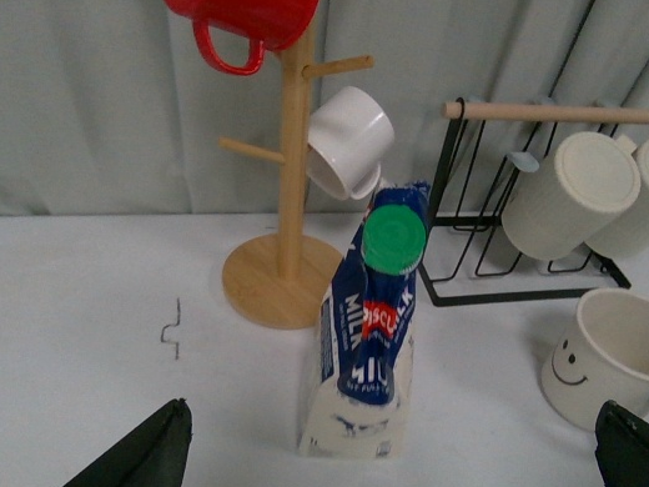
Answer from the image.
(1) Viewing this photo the right way up, on which side of the green cap at pixel (x=395, y=236) does the small white mug at pixel (x=597, y=366) appear: left or right?
Solution: Right
(2) If you set aside whichever of the green cap at pixel (x=395, y=236) and the cup at pixel (x=351, y=130) is farther from the camera, is the green cap at pixel (x=395, y=236) what remains?
Solution: Yes
(3) Would the lens need a longer focus distance for the green cap at pixel (x=395, y=236) than for the cup at pixel (x=351, y=130)?
Solution: No
(4) After a horizontal flip of the picture, which one should I tell a viewer is the leftmost, the small white mug at pixel (x=597, y=366) or the cup at pixel (x=351, y=130)?
Solution: The small white mug
(5) A scanner reads this picture one horizontal line at a time, beginning with the top line. Which of the green cap at pixel (x=395, y=236) or the small white mug at pixel (x=597, y=366) does it reach first?
Solution: The green cap
